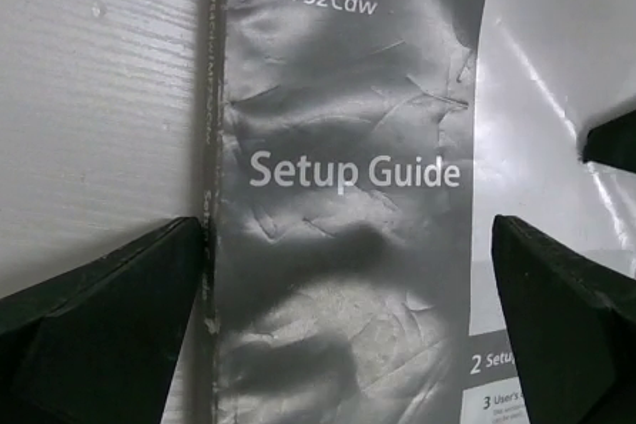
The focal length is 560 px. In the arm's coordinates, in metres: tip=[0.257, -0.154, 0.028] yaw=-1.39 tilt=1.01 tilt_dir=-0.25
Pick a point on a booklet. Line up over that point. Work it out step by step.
Booklet: at (431, 16)
Where the gripper would land: (323, 224)
Offset right in the picture ≈ 0.039 m
Offset up in the picture ≈ 0.063 m
Picture right, in the arm's axes = (cos(yaw), sin(yaw)) = (cos(-1.39), sin(-1.39)) = (0.180, -0.984)
Picture up, in the arm's axes = (-sin(yaw), cos(yaw)) = (0.984, 0.180)
Move = offset right × picture right + offset up × picture up = 0.039 × (0.180, -0.984) + 0.063 × (0.984, 0.180) = (0.069, -0.027) m
Target = tip + move = (0.257, -0.154) + (0.069, -0.027) = (0.326, -0.181) m
Distance to move = √(0.069² + (-0.027)²) = 0.074 m
Lined up already (within 0.02 m)? 0.074 ≥ 0.02, so no
